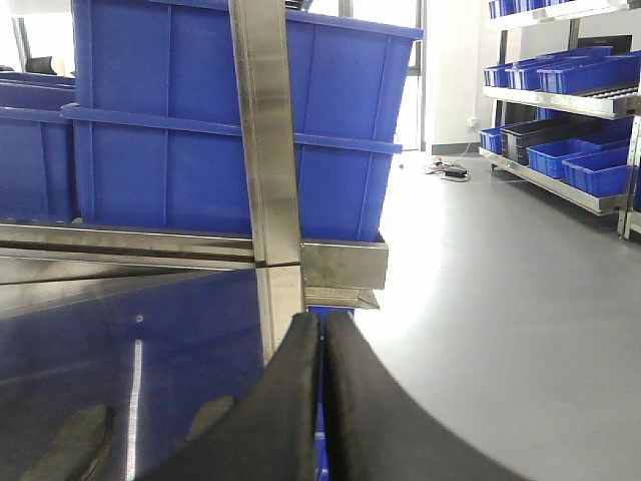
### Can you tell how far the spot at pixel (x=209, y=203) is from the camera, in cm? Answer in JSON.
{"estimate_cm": 72}

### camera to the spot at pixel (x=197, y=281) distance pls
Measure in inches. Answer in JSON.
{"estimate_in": 25}

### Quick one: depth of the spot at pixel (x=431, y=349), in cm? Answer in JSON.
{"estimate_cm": 208}

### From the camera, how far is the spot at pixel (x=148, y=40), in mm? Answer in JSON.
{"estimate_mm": 653}

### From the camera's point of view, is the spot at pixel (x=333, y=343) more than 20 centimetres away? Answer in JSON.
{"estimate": false}

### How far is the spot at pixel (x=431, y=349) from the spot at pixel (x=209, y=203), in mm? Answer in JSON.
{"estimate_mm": 1595}

